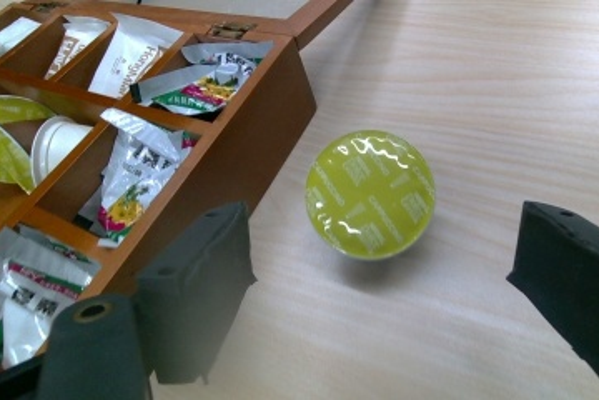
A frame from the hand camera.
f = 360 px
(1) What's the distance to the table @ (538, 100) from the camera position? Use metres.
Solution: Approximately 0.201 metres
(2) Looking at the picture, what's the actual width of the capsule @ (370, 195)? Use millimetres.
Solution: Approximately 53 millimetres
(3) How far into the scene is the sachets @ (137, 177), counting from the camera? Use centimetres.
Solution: Approximately 17.1 centimetres
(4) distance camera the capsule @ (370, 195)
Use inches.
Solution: Approximately 5.8 inches
